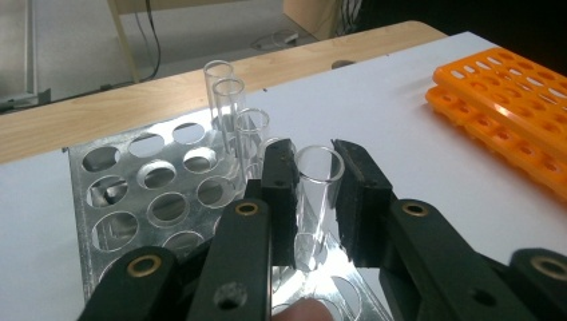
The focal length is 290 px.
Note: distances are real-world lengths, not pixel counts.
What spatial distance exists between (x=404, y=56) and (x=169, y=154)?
0.374 metres

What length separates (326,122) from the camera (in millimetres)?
301

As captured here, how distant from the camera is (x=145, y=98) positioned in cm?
33.5

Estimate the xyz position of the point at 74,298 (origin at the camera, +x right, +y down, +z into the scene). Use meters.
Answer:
(-0.126, 0.084, 0.174)

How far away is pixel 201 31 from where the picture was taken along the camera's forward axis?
185.4 cm

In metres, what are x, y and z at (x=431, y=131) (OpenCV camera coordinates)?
(0.156, -0.030, 0.305)

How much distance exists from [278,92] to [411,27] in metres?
0.358

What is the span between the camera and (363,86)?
35.3cm

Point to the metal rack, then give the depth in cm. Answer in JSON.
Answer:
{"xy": [127, 206], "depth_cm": 13.5}

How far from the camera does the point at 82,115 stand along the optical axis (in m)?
0.309

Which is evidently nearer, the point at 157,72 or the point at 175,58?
the point at 157,72

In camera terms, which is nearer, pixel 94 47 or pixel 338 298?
pixel 338 298

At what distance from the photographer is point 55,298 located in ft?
0.568

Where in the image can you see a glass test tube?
(317, 194)

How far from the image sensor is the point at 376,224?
82 millimetres

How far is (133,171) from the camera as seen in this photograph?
0.487 ft

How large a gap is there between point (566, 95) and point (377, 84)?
0.593 feet

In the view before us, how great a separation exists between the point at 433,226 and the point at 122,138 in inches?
6.35

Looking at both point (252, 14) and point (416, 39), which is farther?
point (252, 14)
